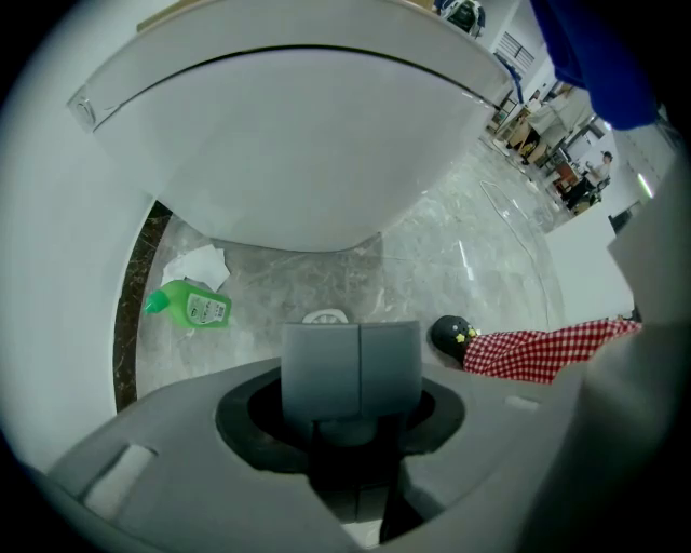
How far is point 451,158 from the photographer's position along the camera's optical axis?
162 millimetres

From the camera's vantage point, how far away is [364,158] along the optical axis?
170mm

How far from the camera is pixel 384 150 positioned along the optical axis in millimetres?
158

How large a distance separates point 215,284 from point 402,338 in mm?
503

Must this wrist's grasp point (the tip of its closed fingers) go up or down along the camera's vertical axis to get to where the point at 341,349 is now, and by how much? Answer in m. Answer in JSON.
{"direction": "up", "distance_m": 0.018}

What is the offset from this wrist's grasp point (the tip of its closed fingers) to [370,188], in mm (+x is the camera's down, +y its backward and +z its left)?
(-178, -113, -37)

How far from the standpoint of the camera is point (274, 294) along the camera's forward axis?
1.374 feet

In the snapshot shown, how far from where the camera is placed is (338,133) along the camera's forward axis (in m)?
0.14

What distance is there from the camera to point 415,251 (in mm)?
512

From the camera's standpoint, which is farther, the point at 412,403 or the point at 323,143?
the point at 323,143

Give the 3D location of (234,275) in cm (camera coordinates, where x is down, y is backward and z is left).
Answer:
(0.9, -41.9, 30.1)

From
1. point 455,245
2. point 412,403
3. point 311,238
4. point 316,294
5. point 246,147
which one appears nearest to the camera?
point 412,403

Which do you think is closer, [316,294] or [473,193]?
[316,294]

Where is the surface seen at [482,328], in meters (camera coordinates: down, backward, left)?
(0.199, -0.452, -0.499)

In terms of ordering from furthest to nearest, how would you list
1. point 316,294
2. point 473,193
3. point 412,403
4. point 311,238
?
point 473,193, point 316,294, point 311,238, point 412,403

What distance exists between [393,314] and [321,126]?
1.439 feet

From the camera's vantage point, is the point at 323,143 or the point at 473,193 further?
the point at 473,193

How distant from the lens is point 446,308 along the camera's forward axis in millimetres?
461

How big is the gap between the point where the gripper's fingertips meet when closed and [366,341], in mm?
44

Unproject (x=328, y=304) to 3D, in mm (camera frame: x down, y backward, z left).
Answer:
(83, -428, 31)

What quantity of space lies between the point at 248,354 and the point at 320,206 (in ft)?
1.29

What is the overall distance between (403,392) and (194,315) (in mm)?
371

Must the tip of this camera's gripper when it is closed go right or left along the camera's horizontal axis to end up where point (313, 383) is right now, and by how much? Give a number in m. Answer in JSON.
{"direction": "left", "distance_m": 0.021}

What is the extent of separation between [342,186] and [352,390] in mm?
234

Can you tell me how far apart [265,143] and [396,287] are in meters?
0.45

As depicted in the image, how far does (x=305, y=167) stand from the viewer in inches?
7.27

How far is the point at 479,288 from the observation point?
0.50 meters
